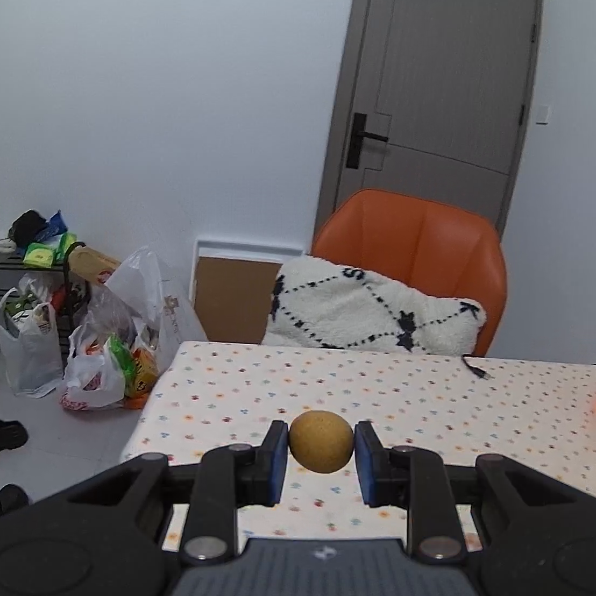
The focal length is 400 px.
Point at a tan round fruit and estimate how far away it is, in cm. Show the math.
Position in the image: (320, 436)
Edges: (321, 411), (321, 473)
Size in the image = 473 - 411 = 62 px
Real size ~ 2.3 cm
Distance from the camera = focal length * real size / size in the image = 400 * 2.3 / 62 = 14.8 cm
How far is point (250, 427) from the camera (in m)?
0.367
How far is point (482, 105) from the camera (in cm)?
144.9
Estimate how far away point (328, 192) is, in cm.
157.5
